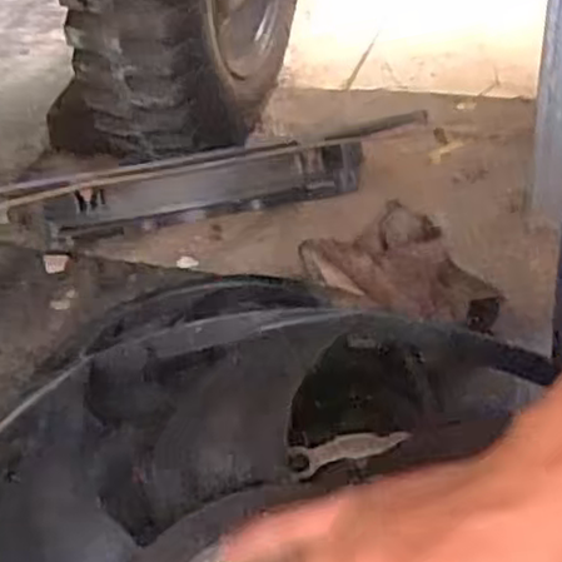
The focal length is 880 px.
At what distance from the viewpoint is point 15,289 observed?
1049 millimetres

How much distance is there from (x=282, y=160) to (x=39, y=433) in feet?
1.281

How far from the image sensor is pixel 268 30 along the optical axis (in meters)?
1.258

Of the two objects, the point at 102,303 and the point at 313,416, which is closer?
the point at 313,416

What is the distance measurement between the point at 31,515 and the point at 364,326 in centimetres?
22.1

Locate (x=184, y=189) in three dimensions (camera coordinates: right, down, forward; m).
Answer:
(-0.089, -0.085, 0.803)

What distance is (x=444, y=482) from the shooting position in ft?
1.143

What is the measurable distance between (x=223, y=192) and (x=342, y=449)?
0.364 metres

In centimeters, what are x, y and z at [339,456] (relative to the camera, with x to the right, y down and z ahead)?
(3.2, 9.6, 51.5)

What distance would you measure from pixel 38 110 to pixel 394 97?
571 mm

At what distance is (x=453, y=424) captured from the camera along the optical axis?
521 mm

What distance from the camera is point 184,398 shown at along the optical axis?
21.36 inches

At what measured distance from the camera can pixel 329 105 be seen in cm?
138.2

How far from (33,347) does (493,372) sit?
1.925 feet

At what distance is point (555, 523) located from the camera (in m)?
0.326

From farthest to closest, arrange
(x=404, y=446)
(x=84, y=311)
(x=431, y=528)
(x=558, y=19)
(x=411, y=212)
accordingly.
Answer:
(x=411, y=212) → (x=84, y=311) → (x=558, y=19) → (x=404, y=446) → (x=431, y=528)

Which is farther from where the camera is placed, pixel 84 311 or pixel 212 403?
pixel 84 311

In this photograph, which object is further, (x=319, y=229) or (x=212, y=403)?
(x=319, y=229)

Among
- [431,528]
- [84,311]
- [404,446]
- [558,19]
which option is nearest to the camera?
[431,528]

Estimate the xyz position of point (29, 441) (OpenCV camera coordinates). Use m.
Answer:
(-0.141, 0.088, 0.505)

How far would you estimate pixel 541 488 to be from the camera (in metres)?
0.328

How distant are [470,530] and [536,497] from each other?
1.02 inches

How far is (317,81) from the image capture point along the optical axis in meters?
1.506
